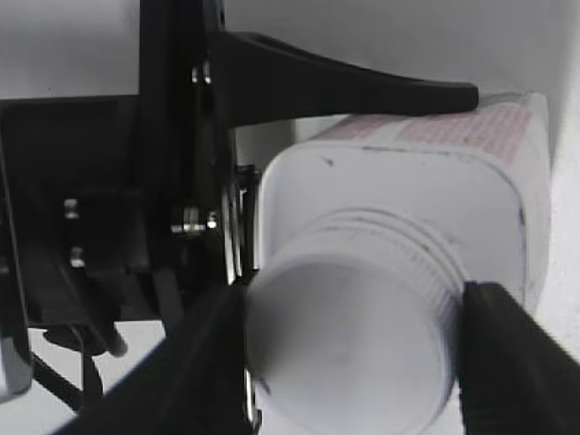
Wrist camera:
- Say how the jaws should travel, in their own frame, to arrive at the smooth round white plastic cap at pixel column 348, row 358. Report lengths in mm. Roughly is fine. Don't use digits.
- one millimetre left, then one millimetre down, then five millimetres back
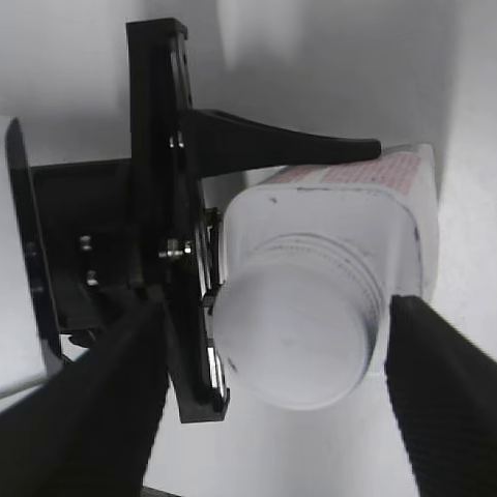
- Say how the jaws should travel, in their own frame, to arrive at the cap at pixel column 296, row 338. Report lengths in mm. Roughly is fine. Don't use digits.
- four millimetres right, then zero millimetres down, then one millimetre back
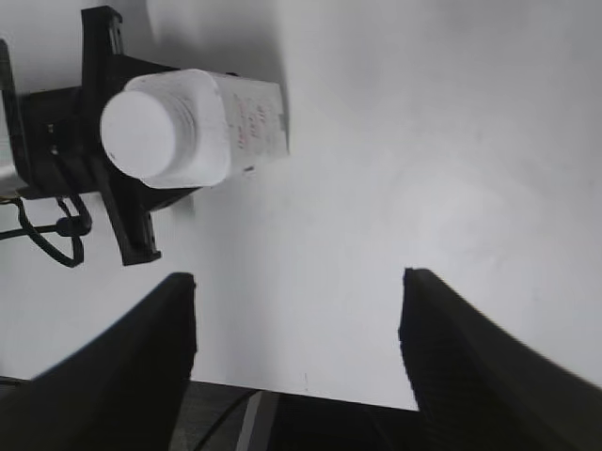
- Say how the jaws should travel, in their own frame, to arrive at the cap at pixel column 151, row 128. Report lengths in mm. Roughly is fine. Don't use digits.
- sixty-three millimetres left, then twenty-one millimetres up, then one hundred four millimetres forward
